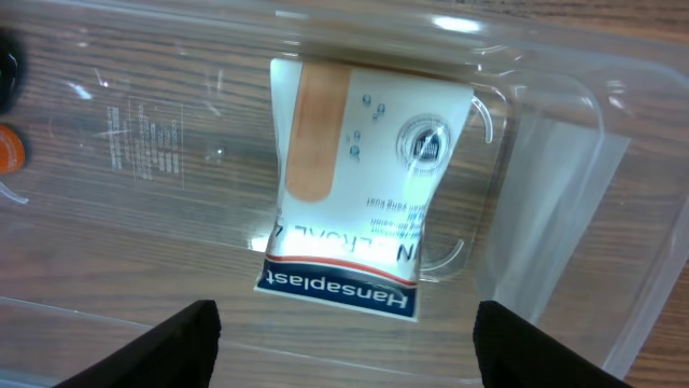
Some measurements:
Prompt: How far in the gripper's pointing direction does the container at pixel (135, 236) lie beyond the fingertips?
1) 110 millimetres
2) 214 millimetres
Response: 1

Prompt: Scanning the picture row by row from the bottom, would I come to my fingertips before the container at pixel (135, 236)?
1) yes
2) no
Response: 1

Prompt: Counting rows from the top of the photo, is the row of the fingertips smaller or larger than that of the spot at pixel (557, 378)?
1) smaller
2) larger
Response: 1

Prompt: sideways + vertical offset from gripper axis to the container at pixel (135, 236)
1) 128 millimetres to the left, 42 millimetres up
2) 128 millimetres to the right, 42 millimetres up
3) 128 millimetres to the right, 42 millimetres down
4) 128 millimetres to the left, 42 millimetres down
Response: 4

